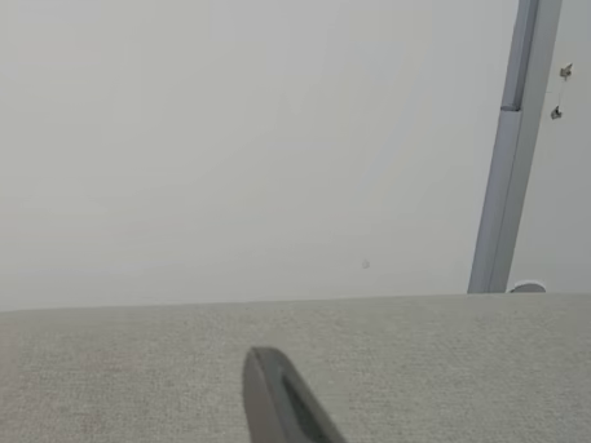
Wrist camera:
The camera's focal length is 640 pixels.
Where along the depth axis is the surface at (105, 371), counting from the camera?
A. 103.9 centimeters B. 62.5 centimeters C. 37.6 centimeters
C.
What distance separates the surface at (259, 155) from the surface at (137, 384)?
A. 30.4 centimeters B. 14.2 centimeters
A.
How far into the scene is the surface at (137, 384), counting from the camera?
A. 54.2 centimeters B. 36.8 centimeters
B.
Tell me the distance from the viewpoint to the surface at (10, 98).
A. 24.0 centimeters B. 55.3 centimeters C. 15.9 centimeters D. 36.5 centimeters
B.
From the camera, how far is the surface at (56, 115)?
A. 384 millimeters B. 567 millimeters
B.
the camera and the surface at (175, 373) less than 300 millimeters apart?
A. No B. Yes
A.
